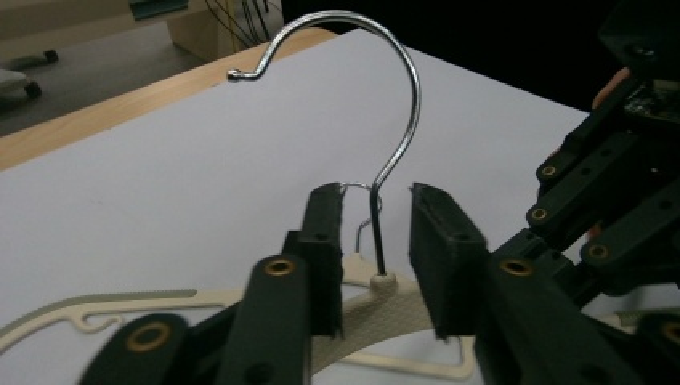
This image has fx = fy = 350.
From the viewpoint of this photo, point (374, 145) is 13.8 inches away.
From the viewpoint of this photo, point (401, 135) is 14.3 inches away.
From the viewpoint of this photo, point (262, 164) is 12.8 inches away.
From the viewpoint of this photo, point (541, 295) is 2.4 inches away.
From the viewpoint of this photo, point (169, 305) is 8.7 inches away.
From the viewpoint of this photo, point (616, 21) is 5.1 inches away.
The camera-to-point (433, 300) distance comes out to 3.3 inches.
